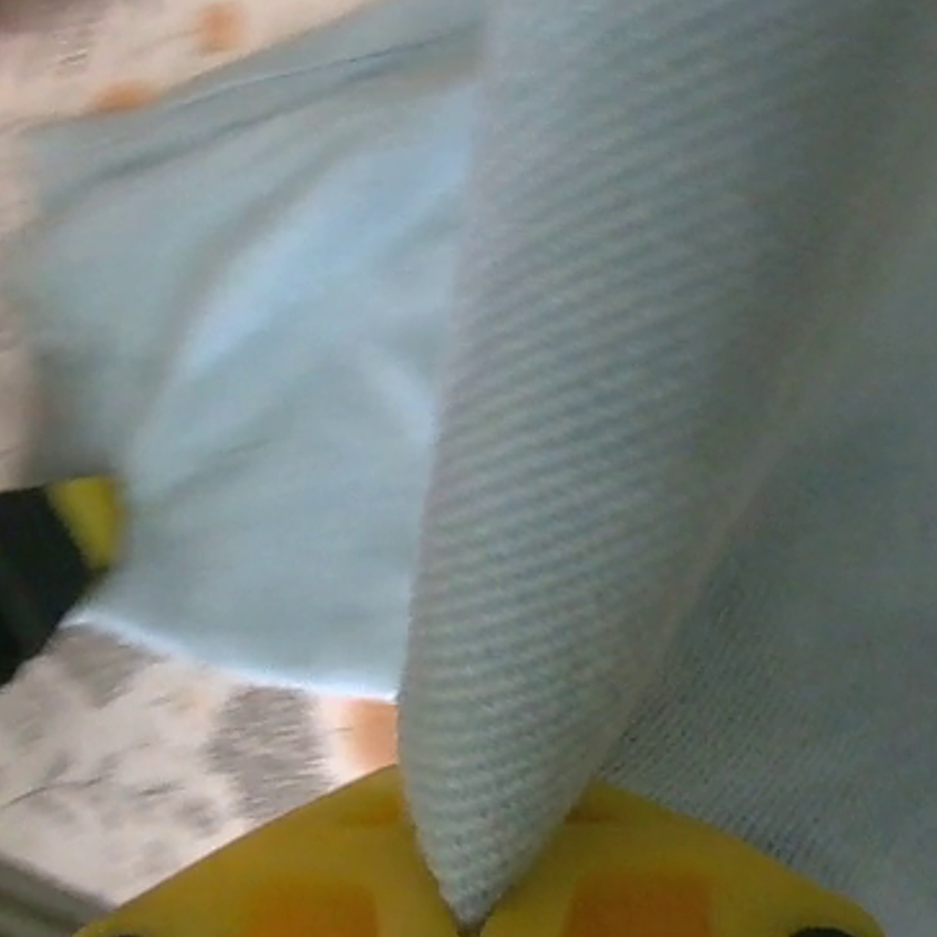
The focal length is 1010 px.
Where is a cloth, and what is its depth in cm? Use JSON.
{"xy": [228, 274], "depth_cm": 37.3}
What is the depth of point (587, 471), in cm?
6.1
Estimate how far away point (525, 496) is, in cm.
6.2
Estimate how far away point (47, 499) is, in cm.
35.5
